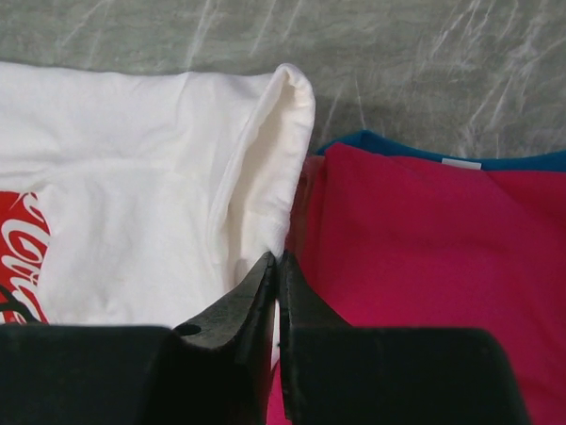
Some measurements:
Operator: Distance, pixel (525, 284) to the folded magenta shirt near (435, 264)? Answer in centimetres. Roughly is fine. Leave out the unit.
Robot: 5
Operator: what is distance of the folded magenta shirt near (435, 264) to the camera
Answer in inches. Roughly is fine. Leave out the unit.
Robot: 8
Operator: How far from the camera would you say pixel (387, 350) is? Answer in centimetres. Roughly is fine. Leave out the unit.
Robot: 3
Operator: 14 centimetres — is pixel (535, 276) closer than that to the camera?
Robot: no
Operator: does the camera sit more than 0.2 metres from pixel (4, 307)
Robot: yes
